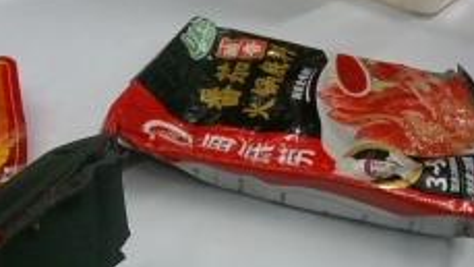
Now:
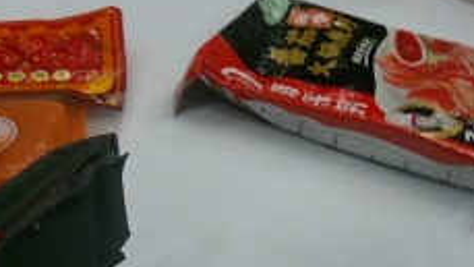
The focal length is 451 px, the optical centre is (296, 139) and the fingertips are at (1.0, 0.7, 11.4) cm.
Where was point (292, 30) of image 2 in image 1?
[223, 64]
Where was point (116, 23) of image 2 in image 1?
[10, 77]
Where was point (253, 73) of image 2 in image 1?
[181, 123]
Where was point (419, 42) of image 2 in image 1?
[361, 67]
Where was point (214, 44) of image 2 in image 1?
[131, 96]
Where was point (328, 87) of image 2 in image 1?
[268, 133]
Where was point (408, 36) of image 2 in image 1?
[349, 61]
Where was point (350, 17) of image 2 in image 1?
[285, 44]
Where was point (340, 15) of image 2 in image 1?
[274, 43]
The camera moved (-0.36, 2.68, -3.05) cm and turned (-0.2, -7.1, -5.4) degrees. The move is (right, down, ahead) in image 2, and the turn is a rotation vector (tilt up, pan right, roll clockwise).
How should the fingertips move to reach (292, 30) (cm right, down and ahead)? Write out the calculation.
Match in image 1: (223, 64)
Lens distortion: small
Corrected for the turn = (223, 64) rotated by (0.2, 7.1, 5.4) degrees = (287, 59)
Disparity in y = 59 - 30 = 29 px
Pixels from centre = 59 - 139 = -80 px
Depth = (focal length · move down - pixels from centre · move ahead) / disparity = (451 · 2.68 - (-80) · (-3.05)) / 29 = (1208.68 - 244) / 29 = 964.68 / 29 = 33.3 cm
Right of the camera = (x - centre x) · depth / focal length = (292 - 296) · 33.3 / 451 = -0.3 cm
Down from the camera = (y - centre y) · depth / focal length = (30 - 139) · 33.3 / 451 = -8.0 cm
Offset = (right, down, depth) - fingertips = (-0.3, -8.0, 33.3) - (1.0, 0.7, 11.4) = (-1.3, -8.7, 21.9) cm
Between the fingers? no
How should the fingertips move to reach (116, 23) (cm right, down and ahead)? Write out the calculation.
Match in image 1: (10, 77)
Lens distortion: small
Corrected for the turn = (10, 77) rotated by (0.2, 7.1, 5.4) degrees = (89, 57)
Disparity in y = 57 - 23 = 34 px
Pixels from centre = 57 - 139 = -82 px
Depth = (focal length · move down - pixels from centre · move ahead) / disparity = (451 · 2.68 - (-82) · (-3.05)) / 34 = (1208.68 - 250.1) / 34 = 958.58 / 34 = 28.2 cm
Right of the camera = (x - centre x) · depth / focal length = (116 - 296) · 28.2 / 451 = -11.3 cm
Down from the camera = (y - centre y) · depth / focal length = (23 - 139) · 28.2 / 451 = -7.3 cm
Offset = (right, down, depth) - fingertips = (-11.3, -7.3, 28.2) - (1.0, 0.7, 11.4) = (-12.3, -8.0, 16.8) cm
Between the fingers? no
